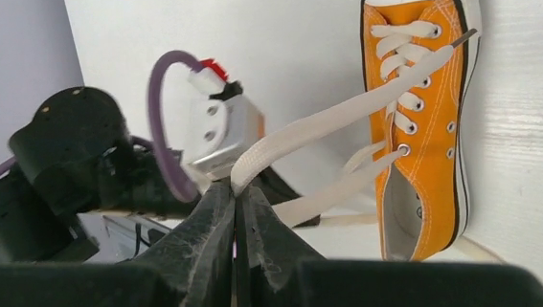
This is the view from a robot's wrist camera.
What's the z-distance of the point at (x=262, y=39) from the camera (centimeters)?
43.6 cm.

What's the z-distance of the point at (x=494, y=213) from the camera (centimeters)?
34.4 cm.

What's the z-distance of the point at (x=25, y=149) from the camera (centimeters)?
23.6 cm.

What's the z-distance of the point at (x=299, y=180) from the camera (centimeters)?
47.0 cm.

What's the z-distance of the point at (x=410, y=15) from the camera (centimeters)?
29.1 cm.

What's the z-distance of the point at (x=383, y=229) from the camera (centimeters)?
34.6 cm.

